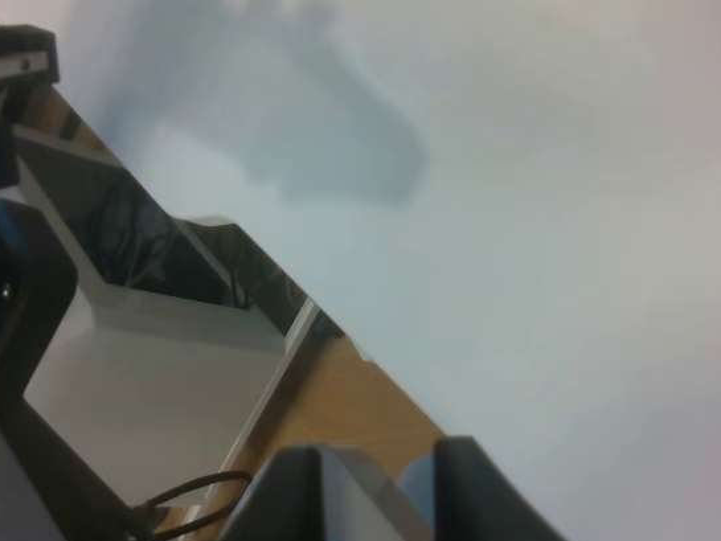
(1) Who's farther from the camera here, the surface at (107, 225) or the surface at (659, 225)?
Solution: The farther one is the surface at (107, 225).
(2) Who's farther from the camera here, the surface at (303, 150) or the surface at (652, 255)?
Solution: The farther one is the surface at (303, 150).
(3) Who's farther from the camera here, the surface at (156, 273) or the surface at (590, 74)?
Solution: The farther one is the surface at (156, 273).
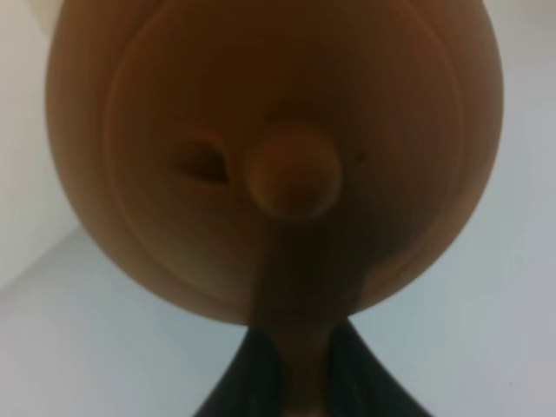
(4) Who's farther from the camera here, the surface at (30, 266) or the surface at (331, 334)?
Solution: The farther one is the surface at (30, 266).
